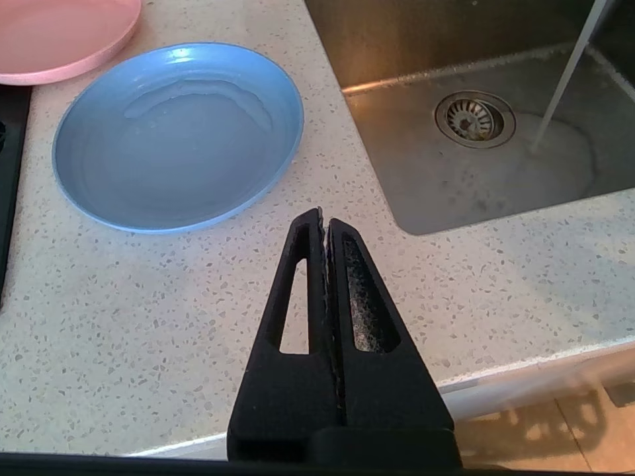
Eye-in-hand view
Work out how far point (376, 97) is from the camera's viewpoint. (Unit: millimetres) Roughly 726 millimetres.
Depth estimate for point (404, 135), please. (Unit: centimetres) Depth: 68.8 centimetres.
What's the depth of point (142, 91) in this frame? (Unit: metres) It's roughly 0.383 metres from the lens.
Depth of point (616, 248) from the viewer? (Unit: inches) Point (616, 248) sits about 12.3 inches away.
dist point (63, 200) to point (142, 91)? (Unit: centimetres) I get 12.5 centimetres.
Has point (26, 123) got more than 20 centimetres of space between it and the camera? yes
